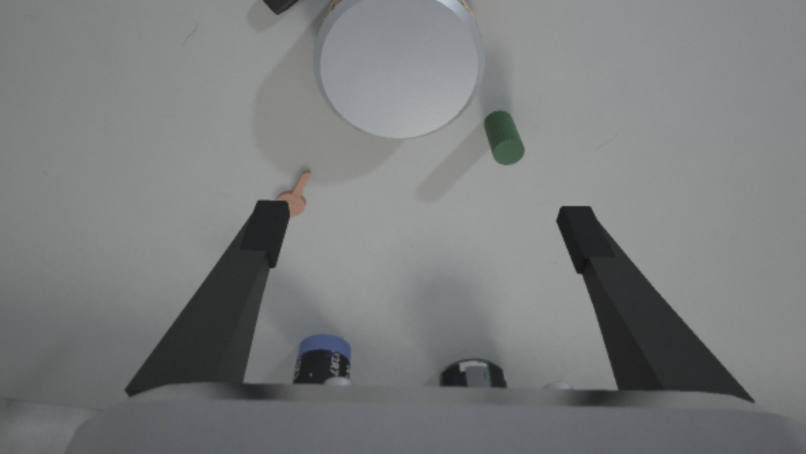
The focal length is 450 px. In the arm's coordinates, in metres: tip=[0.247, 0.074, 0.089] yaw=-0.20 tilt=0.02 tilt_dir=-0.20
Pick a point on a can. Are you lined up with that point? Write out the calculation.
Can: at (398, 53)
Where the gripper would land: (411, 64)
Offset right in the image ≈ -0.006 m
Offset up in the image ≈ 0.006 m
Image right, in the arm's axes = (cos(yaw), sin(yaw)) = (cos(-0.20), sin(-0.20)) = (0.980, -0.199)
Image up, in the arm's axes = (-sin(yaw), cos(yaw)) = (0.199, 0.980)
Move = offset right × image right + offset up × image up = -0.006 × (0.980, -0.199) + 0.006 × (0.199, 0.980) = (-0.005, 0.007) m
Target = tip + move = (0.247, 0.074) + (-0.005, 0.007) = (0.242, 0.081) m
Distance to move = √((-0.005)² + 0.007²) = 0.009 m
Lined up (within 0.02 m)? 0.009 < 0.02, so yes
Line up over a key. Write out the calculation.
Key: at (295, 195)
Where the gripper would land: (411, 64)
Offset right in the image ≈ -0.074 m
Offset up in the image ≈ -0.112 m
Image right, in the arm's axes = (cos(yaw), sin(yaw)) = (cos(-0.20), sin(-0.20)) = (0.980, -0.199)
Image up, in the arm's axes = (-sin(yaw), cos(yaw)) = (0.199, 0.980)
Move = offset right × image right + offset up × image up = -0.074 × (0.980, -0.199) + (-0.112) × (0.199, 0.980) = (-0.095, -0.095) m
Target = tip + move = (0.247, 0.074) + (-0.095, -0.095) = (0.152, -0.021) m
Distance to move = √((-0.095)² + (-0.095)²) = 0.134 m
Already lined up (within 0.02 m)? 0.134 ≥ 0.02, so no
